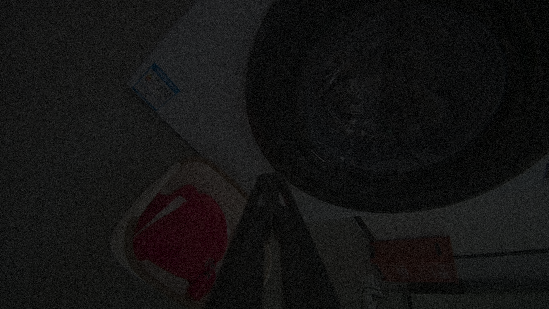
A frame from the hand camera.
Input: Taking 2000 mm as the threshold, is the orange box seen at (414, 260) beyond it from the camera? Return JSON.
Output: {"answer": false}
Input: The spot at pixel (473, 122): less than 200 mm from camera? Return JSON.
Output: {"answer": false}
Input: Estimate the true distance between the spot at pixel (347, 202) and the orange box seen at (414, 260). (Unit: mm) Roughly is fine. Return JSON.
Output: {"answer_mm": 1137}
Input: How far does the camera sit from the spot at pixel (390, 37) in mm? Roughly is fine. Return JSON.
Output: {"answer_mm": 300}
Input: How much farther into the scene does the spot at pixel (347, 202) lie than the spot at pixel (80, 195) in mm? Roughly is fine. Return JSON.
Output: {"answer_mm": 121}
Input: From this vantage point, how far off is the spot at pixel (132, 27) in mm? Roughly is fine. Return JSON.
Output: {"answer_mm": 537}
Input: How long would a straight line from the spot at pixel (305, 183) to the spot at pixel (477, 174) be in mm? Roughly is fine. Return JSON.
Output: {"answer_mm": 317}
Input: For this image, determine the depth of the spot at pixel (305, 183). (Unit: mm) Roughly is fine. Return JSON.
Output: {"answer_mm": 479}
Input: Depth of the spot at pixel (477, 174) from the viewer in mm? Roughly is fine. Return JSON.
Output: {"answer_mm": 356}
